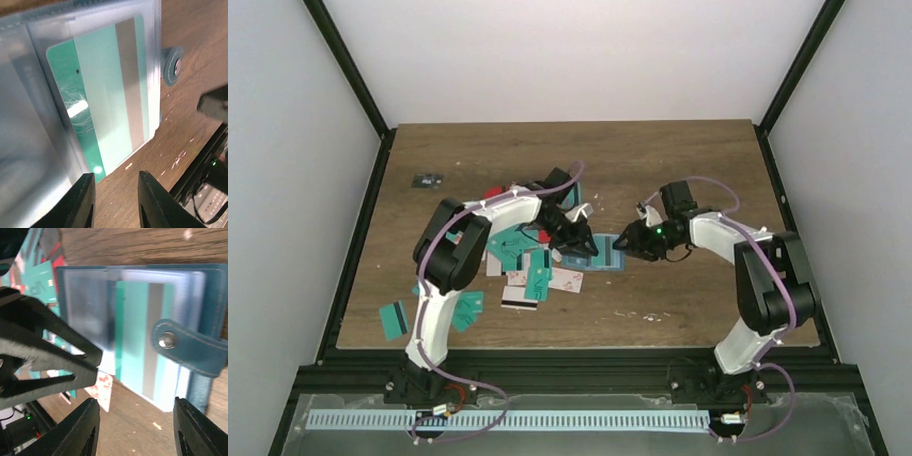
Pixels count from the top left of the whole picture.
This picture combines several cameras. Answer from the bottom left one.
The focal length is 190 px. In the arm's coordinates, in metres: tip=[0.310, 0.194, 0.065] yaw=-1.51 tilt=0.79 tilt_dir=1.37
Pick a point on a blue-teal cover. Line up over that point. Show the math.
Blue-teal cover: at (217, 290)
Going straight down, the gripper lands at: (177, 383)
Offset right in the picture ≈ 0.018 m
Offset up in the picture ≈ 0.059 m
Picture right, in the arm's axes = (cos(yaw), sin(yaw)) = (cos(-1.51), sin(-1.51)) = (0.061, -0.998)
Picture up, in the arm's axes = (-sin(yaw), cos(yaw)) = (0.998, 0.061)
Move = offset right · picture right + offset up · picture up = 0.018 · (0.061, -0.998) + 0.059 · (0.998, 0.061) = (0.060, -0.014) m
New position = tip + move = (0.310, 0.194) + (0.060, -0.014) = (0.370, 0.180) m
Distance to move = √(0.060² + (-0.014)²) = 0.062 m
Lined up already (within 0.02 m)? 0.062 ≥ 0.02, so no
